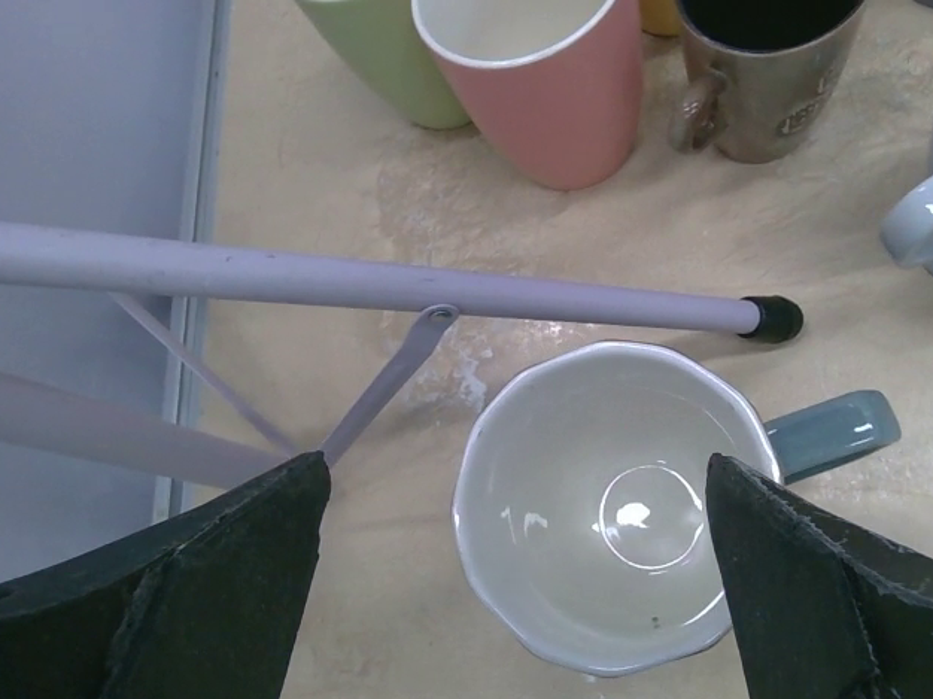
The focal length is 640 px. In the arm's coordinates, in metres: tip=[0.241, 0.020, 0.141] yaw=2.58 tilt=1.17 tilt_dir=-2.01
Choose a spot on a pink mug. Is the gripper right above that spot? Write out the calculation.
Pink mug: pixel (538, 60)
Going straight down, the gripper lands at: (552, 485)
Offset right in the picture ≈ -0.004 m
Offset up in the picture ≈ 0.142 m
Picture right, in the arm's axes = (cos(yaw), sin(yaw)) = (cos(2.58), sin(2.58)) = (-0.846, 0.533)
Picture up, in the arm's axes = (-sin(yaw), cos(yaw)) = (-0.533, -0.846)
Move = offset right * picture right + offset up * picture up = -0.004 * (-0.846, 0.533) + 0.142 * (-0.533, -0.846) = (-0.072, -0.122) m
New position = tip + move = (0.241, 0.020) + (-0.072, -0.122) = (0.169, -0.102) m
Length of the move = sqrt((-0.072)^2 + (-0.122)^2) = 0.142 m
Lined up (within 0.02 m)? 0.142 >= 0.02, so no
